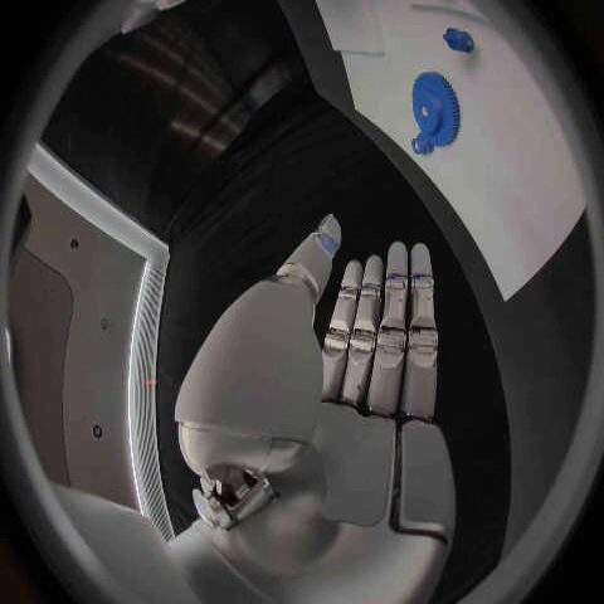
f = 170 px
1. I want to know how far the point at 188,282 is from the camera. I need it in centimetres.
112.8
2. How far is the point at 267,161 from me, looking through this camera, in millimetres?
1142
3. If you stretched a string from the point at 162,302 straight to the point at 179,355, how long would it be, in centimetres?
61.8
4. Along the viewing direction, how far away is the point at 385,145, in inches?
8.7
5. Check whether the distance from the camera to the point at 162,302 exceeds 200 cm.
no
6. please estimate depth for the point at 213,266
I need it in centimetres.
103.1
